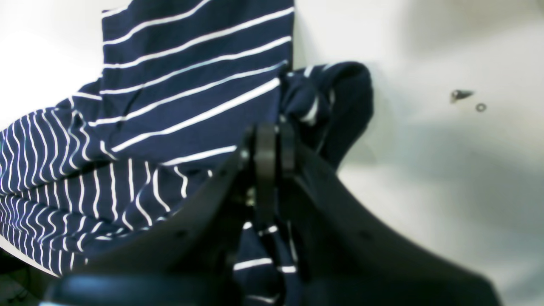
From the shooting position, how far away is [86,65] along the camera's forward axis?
0.261m

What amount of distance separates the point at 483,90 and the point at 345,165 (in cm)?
9.1

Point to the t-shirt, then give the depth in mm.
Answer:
(191, 106), 187 mm

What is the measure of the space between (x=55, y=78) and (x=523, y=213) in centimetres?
46.3

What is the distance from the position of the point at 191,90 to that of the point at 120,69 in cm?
8.6

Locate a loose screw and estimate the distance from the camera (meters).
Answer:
[461, 95], 0.139 meters

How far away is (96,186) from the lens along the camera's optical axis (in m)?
0.257

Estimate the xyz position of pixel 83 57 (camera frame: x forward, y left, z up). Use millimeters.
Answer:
(261, 214, 109)

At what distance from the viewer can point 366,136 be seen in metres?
0.160

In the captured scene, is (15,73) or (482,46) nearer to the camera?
(482,46)

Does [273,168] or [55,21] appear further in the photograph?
[55,21]

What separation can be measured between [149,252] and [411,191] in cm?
15.9

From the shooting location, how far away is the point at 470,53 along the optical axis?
0.441 feet

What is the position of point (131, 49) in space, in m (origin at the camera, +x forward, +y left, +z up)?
(0.207, 0.126, 0.092)

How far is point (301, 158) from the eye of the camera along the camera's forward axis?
0.090 metres

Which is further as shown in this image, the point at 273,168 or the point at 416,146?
the point at 416,146

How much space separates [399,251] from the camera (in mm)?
53

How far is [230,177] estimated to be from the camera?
8.3 centimetres

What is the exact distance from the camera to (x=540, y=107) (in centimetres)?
12.8
